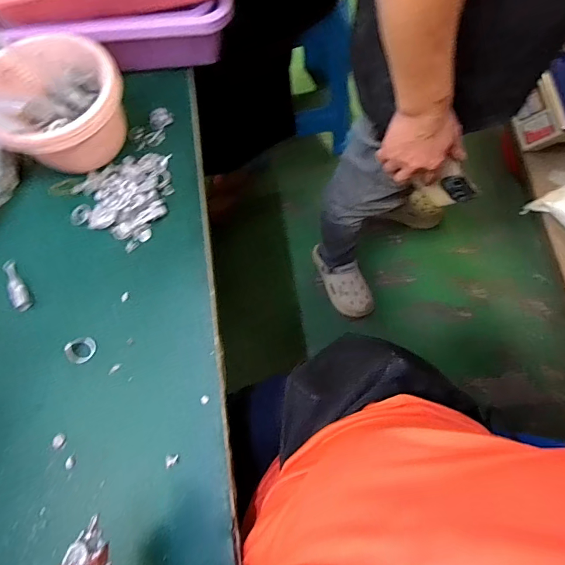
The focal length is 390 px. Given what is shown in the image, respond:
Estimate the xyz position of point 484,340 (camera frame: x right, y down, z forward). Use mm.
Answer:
(606, 175, 1137)

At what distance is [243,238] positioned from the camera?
1302 millimetres

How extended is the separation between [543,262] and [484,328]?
293mm

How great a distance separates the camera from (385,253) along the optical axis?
122.2cm

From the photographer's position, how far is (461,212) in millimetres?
1233

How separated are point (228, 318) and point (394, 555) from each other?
1.083m

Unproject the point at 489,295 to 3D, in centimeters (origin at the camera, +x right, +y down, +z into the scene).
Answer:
(63.3, 3.9, 115.7)

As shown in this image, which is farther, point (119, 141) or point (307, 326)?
point (307, 326)

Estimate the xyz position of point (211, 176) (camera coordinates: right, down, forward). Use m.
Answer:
(-0.222, -0.332, 1.230)

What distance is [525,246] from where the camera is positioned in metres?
1.199

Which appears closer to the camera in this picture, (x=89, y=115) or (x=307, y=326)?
(x=89, y=115)

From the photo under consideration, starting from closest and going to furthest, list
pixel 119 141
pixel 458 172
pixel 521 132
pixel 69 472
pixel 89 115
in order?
pixel 69 472, pixel 89 115, pixel 119 141, pixel 458 172, pixel 521 132

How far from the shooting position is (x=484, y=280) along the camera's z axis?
3.966 feet

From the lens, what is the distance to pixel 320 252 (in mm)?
1153

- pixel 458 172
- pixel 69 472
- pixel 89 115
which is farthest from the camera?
pixel 458 172

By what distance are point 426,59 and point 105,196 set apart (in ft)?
1.284

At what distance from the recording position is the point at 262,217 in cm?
132.3

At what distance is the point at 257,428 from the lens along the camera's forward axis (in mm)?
507

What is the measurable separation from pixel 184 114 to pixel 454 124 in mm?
357

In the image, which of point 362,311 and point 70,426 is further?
point 362,311

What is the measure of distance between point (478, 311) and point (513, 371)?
195 mm

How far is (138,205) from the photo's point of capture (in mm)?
482

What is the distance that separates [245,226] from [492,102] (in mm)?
912
